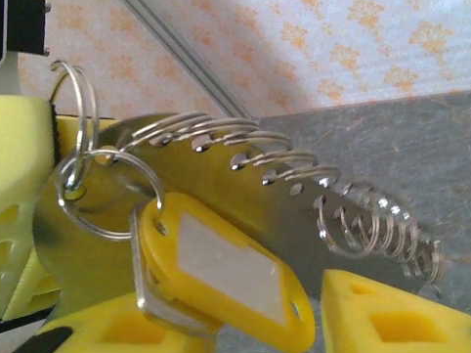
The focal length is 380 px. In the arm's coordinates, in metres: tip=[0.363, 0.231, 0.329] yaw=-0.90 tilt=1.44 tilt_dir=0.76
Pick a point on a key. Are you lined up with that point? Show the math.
Key: pixel (219, 277)
Going straight down, the gripper lands at: (272, 287)
Error right in the picture ≈ 0.005 m (measured parallel to the ground, though from here the point appears left of the landing spot)
Error up in the picture ≈ -0.013 m (measured parallel to the ground, though from here the point appears above the landing spot)
Picture right, in the arm's axes = (cos(yaw), sin(yaw)) = (cos(-0.90), sin(-0.90)) = (0.622, -0.783)
Picture up, in the arm's axes = (-sin(yaw), cos(yaw)) = (0.783, 0.622)
Move = error right × picture right + error up × picture up = 0.005 × (0.622, -0.783) + (-0.013) × (0.783, 0.622) = (-0.007, -0.012) m
Goal = tip + move = (0.363, 0.231) + (-0.007, -0.012) = (0.356, 0.219) m
Distance to move = √((-0.007)² + (-0.012)²) = 0.014 m
Lined up (within 0.02 m)? 0.014 < 0.02, so yes
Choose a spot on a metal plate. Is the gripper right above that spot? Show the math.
Metal plate: pixel (277, 206)
Going straight down, the gripper lands at: (272, 287)
Error right in the picture ≈ 0.012 m
Error up in the picture ≈ 0.008 m
Picture right, in the arm's axes = (cos(yaw), sin(yaw)) = (cos(-0.90), sin(-0.90)) = (0.622, -0.783)
Picture up, in the arm's axes = (-sin(yaw), cos(yaw)) = (0.783, 0.622)
Move = error right × picture right + error up × picture up = 0.012 × (0.622, -0.783) + 0.008 × (0.783, 0.622) = (0.014, -0.004) m
Goal = tip + move = (0.363, 0.231) + (0.014, -0.004) = (0.377, 0.227) m
Distance to move = √(0.014² + (-0.004)²) = 0.015 m
Lined up (within 0.02 m)? 0.015 < 0.02, so yes
